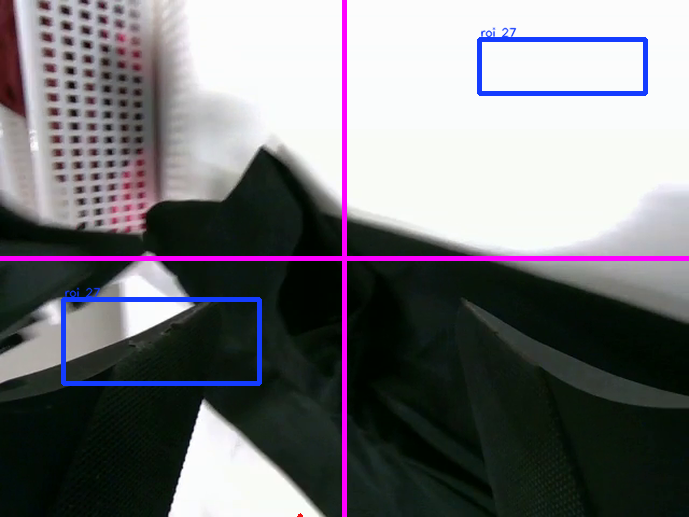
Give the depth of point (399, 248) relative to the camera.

About 0.203 m.

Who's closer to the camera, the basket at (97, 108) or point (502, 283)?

Point (502, 283).

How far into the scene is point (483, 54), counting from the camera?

About 0.165 m.

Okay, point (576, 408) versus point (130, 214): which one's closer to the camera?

Point (576, 408).

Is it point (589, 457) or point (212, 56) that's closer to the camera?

Point (589, 457).

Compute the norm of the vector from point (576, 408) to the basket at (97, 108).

About 0.407 m.

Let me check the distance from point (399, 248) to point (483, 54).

About 0.090 m.

